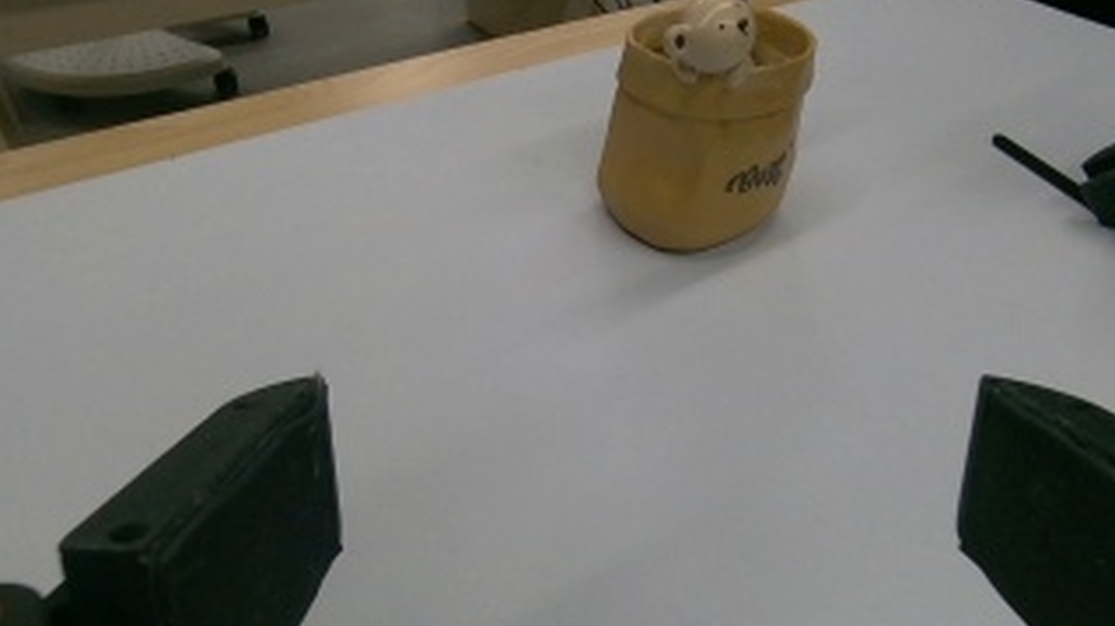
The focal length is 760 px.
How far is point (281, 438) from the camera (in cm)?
8.2
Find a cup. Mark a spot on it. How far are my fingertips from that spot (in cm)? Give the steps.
Where the fingertips would meet: at (635, 420), depth: about 11.4 cm
Cup: at (704, 131), depth: about 28.6 cm
Forward = object depth - fingertip depth = 28.6 - 11.4 = 17.2 cm
Right of the fingertips: about 4.0 cm
Down from the fingertips: about -9.8 cm
Total distance = sqrt(forward^2 + right^2 + down^2) = sqrt(17.2^2 + 4.0^2 + (-9.8)^2) = 20.2 cm
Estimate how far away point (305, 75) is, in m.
1.867
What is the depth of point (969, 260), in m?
0.326
